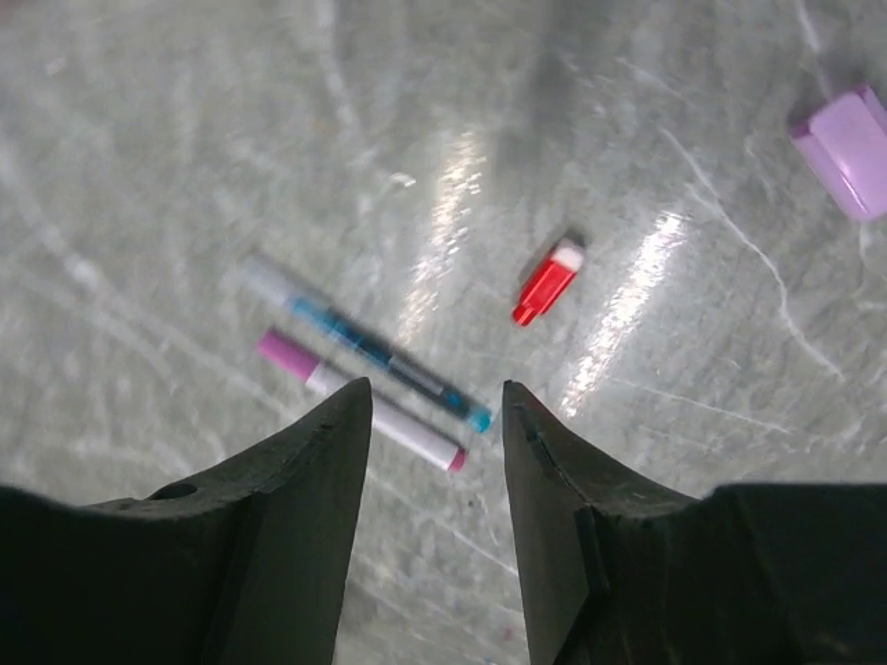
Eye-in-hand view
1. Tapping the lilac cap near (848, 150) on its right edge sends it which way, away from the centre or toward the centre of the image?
toward the centre
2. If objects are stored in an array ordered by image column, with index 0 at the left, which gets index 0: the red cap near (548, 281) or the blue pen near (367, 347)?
the blue pen
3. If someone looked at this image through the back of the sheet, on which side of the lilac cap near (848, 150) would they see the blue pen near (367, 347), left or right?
right
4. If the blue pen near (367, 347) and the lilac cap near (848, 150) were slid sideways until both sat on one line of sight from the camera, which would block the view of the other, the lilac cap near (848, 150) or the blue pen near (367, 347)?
the lilac cap
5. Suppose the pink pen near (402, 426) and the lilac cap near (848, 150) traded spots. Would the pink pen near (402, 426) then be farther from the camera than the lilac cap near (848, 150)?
no
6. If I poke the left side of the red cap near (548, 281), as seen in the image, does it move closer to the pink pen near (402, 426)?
no
